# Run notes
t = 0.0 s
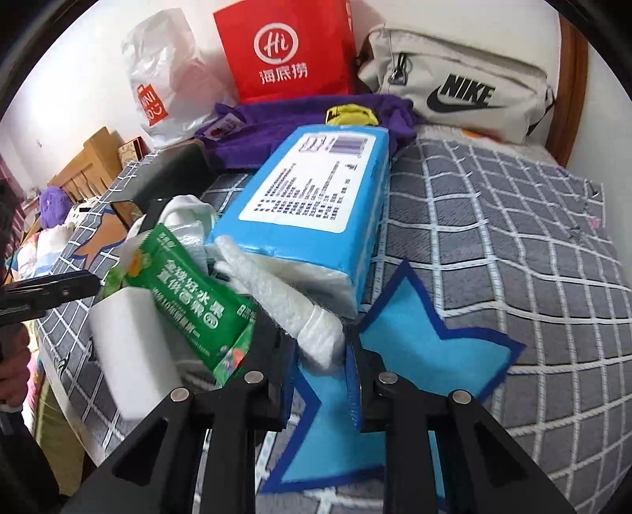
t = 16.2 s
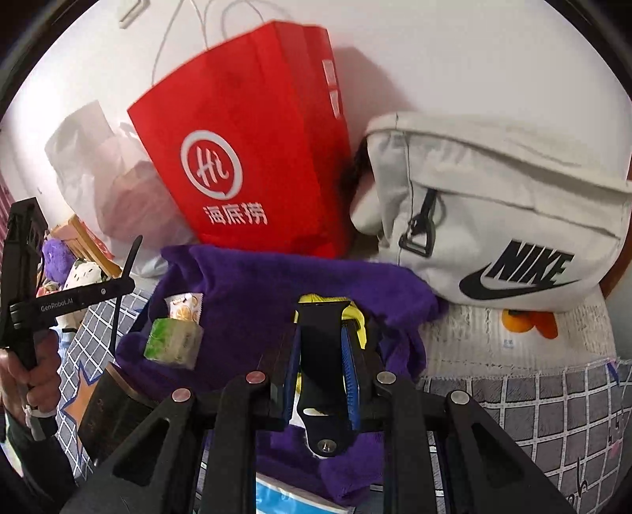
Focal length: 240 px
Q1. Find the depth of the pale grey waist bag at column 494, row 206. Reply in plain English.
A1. Estimated at 153 millimeters.

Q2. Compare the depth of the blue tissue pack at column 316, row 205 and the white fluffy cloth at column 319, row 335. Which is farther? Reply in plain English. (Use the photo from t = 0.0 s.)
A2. The blue tissue pack is deeper.

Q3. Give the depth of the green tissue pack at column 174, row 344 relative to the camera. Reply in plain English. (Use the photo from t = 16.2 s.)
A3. 232 millimeters.

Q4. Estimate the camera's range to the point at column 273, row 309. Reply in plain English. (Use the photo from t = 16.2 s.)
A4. I'd estimate 268 millimeters.

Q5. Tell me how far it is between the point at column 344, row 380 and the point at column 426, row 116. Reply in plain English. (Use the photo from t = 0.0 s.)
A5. roughly 400 millimeters

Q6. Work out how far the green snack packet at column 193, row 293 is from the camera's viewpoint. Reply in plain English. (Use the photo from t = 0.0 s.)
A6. The green snack packet at column 193, row 293 sits about 141 millimeters away.

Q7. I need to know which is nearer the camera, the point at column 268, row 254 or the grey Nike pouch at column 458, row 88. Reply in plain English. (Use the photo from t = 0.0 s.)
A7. The point at column 268, row 254 is nearer.

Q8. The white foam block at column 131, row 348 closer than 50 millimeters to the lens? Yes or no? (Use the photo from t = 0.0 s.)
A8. No

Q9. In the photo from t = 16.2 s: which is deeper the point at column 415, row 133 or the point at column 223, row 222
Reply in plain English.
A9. The point at column 223, row 222 is the farther one.

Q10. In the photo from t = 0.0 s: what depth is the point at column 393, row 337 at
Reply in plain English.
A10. 137 millimeters, roughly.

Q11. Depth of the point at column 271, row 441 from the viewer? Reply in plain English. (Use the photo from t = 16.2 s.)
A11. 162 millimeters or so.

